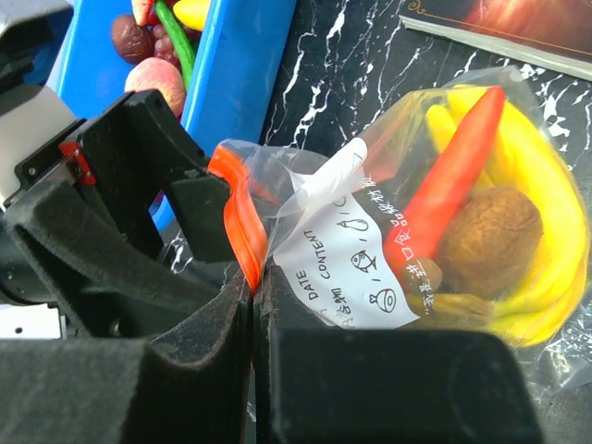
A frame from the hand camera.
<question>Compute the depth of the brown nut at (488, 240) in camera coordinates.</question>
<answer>As far as I can tell, the brown nut at (488, 240) is 9.1 inches from the camera.</answer>
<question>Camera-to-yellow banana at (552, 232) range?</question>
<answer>The distance from the camera to the yellow banana at (552, 232) is 9.4 inches.</answer>
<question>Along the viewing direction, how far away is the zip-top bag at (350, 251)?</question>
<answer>Looking through the camera, the zip-top bag at (350, 251) is about 6.5 inches away.</answer>
